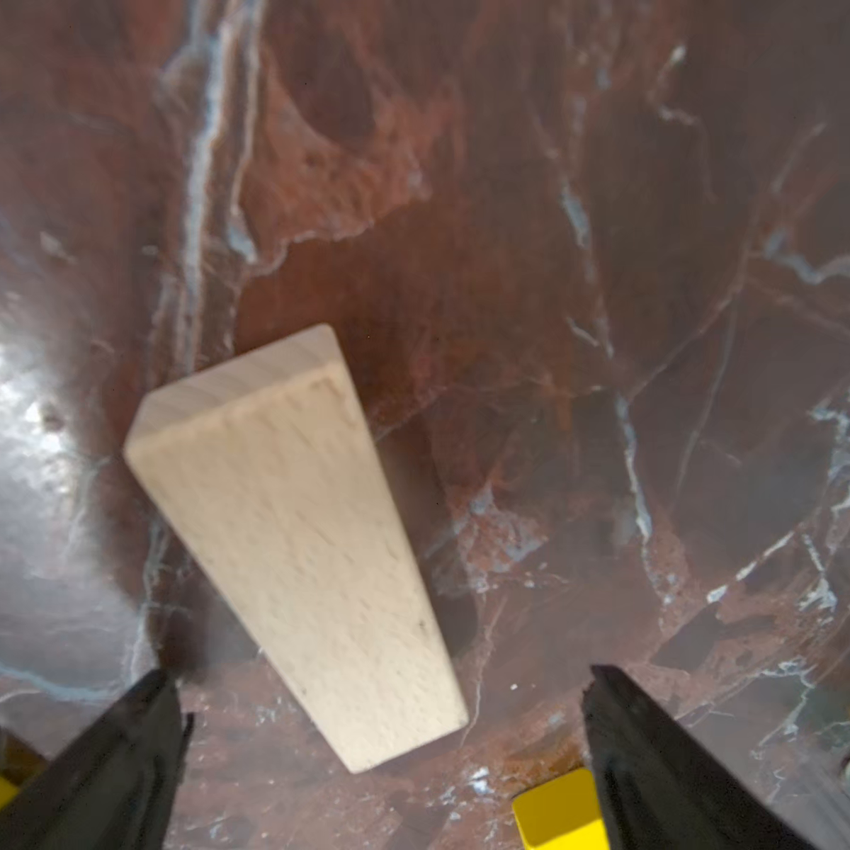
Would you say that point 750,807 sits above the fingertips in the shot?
no

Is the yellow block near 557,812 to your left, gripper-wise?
no

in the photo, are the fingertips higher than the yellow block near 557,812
yes

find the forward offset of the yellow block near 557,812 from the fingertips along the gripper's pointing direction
roughly 24 mm

